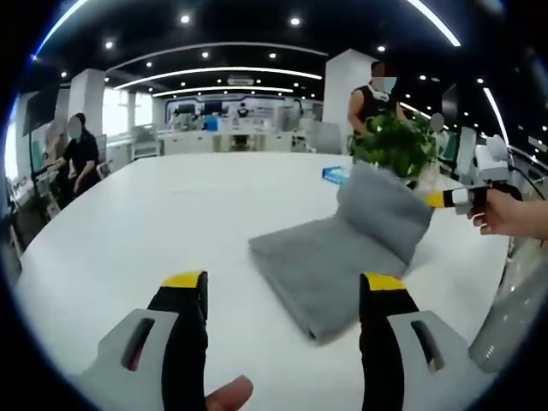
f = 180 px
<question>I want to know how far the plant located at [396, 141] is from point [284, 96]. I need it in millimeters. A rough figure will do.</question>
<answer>5836 mm</answer>
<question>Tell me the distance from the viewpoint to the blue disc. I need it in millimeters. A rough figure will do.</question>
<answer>No blue disc in view, so I can't say.</answer>
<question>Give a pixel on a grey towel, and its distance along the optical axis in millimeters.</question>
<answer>[329, 260], 255 mm</answer>
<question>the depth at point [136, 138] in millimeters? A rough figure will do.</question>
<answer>1818 mm</answer>
